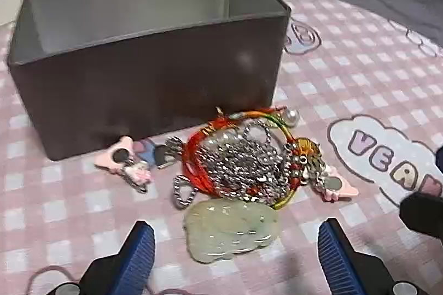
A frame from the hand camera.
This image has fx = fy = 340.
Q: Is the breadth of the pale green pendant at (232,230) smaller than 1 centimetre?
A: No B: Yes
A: A
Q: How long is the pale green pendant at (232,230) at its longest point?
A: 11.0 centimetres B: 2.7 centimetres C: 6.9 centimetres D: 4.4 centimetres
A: D
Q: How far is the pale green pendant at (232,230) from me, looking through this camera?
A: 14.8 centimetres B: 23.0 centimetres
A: A
